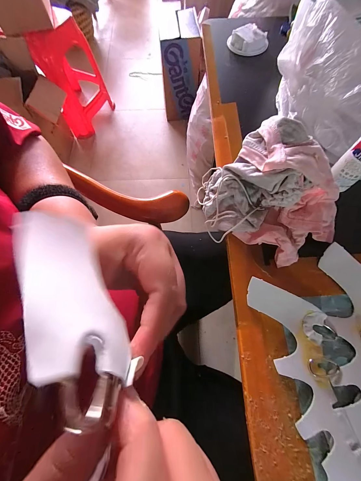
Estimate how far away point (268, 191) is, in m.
0.220
